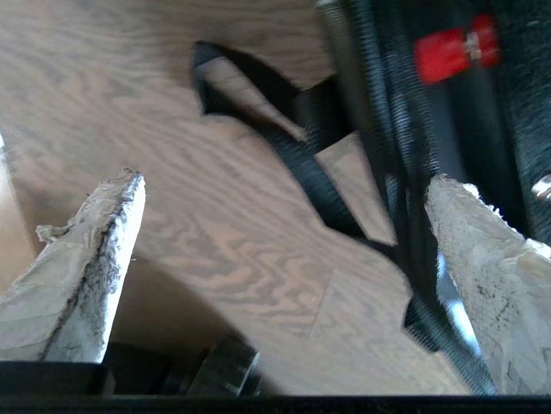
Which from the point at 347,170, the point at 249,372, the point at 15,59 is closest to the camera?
the point at 347,170

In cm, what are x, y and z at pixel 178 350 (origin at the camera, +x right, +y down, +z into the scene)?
(-15.2, 22.5, 57.2)

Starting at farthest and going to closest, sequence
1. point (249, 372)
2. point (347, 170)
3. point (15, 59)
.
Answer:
1. point (249, 372)
2. point (15, 59)
3. point (347, 170)

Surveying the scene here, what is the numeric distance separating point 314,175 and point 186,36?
14.9 cm

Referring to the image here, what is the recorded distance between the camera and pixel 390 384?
42.1 centimetres

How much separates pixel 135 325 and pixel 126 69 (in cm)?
41.4

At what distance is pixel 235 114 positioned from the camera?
0.996 feet

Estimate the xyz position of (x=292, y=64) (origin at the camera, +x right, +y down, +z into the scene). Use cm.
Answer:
(1.2, -10.3, 27.0)

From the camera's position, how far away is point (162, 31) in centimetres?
29.3

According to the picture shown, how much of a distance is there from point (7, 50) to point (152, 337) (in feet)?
1.430

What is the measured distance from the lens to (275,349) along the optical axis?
0.470 m

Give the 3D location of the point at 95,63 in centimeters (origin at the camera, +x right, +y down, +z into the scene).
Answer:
(-16.7, -13.3, 33.4)

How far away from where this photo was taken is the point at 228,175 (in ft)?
1.142

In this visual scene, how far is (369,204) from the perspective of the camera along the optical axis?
1.014 feet

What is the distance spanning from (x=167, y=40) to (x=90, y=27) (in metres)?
0.081

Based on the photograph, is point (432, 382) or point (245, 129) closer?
point (245, 129)

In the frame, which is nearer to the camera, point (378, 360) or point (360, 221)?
point (360, 221)

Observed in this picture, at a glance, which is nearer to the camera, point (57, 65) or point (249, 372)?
point (57, 65)

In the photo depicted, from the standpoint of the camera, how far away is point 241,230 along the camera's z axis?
0.380m

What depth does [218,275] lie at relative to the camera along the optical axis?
43.3 cm

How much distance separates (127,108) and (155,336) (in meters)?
0.377

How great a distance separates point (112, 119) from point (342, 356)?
358mm

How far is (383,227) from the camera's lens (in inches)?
12.45
